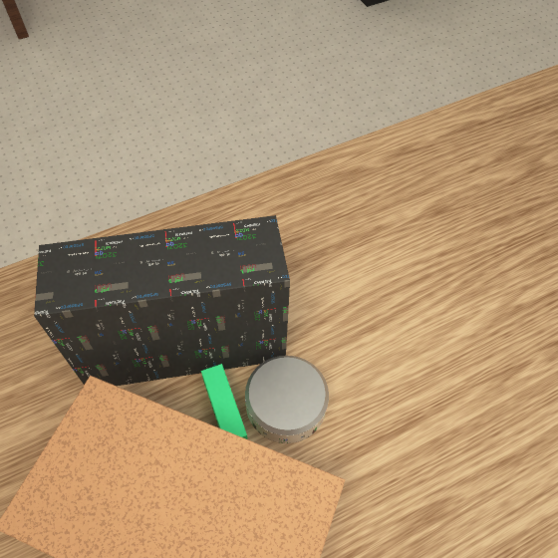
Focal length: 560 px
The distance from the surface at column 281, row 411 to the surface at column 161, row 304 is 6.6 in.
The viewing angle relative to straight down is 33 deg.
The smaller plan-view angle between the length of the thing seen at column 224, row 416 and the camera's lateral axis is 69 deg.
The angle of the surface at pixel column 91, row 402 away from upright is 90 deg.
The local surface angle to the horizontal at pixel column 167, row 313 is 90 deg.
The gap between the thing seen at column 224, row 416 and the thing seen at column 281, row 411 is 0.3 in.
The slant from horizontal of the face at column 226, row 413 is 0 deg.
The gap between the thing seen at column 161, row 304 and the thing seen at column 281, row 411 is 0.3 in.
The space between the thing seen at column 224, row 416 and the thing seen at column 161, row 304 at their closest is 0.2 in.
